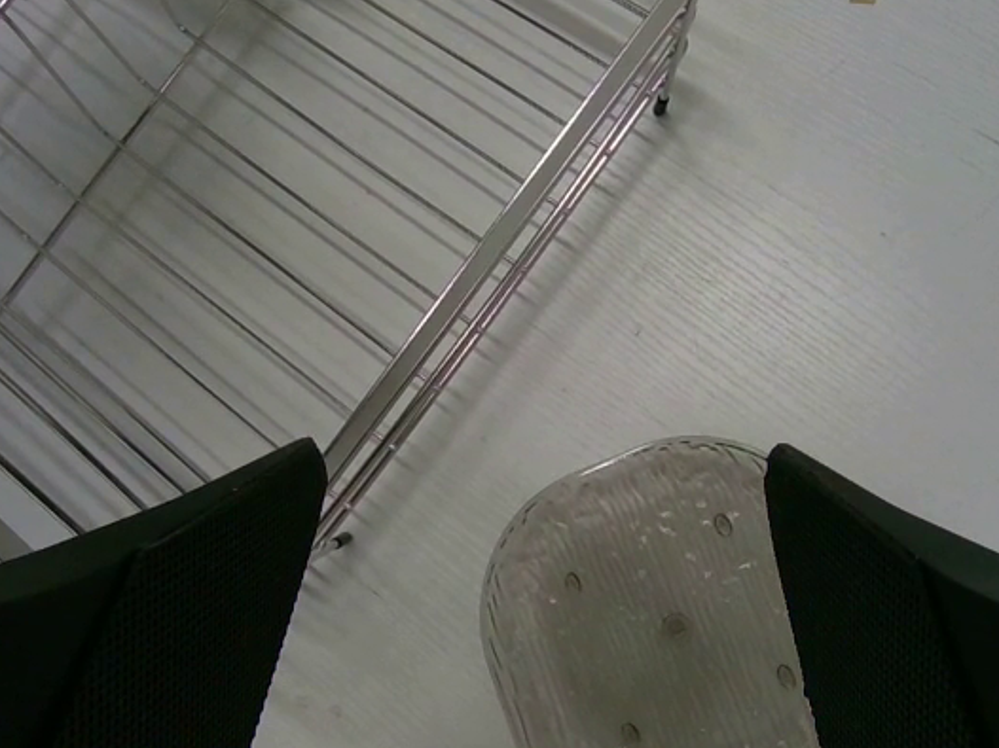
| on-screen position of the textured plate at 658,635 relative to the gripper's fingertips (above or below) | Below |
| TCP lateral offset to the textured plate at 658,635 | Right 40mm |
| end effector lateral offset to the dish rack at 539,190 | Left 5mm |
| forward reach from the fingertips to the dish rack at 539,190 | 105mm |
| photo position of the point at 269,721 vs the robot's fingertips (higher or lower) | Lower |
